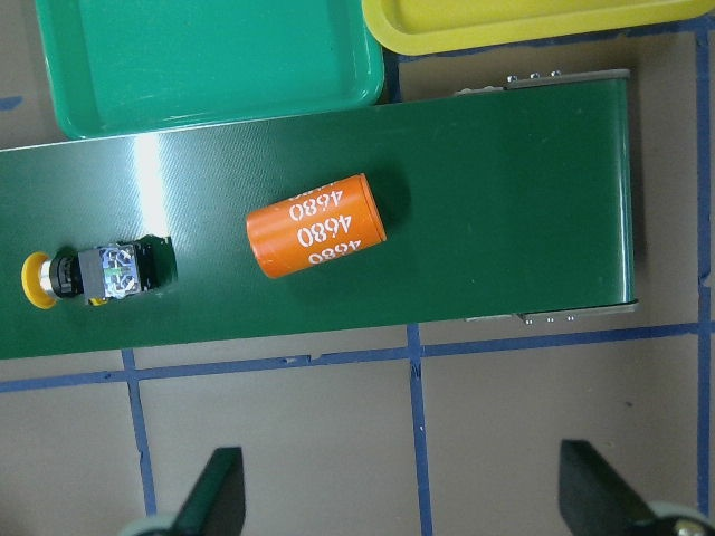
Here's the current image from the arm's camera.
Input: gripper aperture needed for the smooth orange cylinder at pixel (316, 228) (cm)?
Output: ~4.5 centimeters
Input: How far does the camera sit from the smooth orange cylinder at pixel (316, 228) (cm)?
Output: ~31.8 centimeters
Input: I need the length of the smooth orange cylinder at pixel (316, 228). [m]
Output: ~0.082 meters
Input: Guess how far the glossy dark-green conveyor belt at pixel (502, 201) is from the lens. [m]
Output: ~0.346 meters
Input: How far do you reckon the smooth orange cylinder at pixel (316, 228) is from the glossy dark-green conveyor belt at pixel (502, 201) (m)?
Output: ~0.126 meters
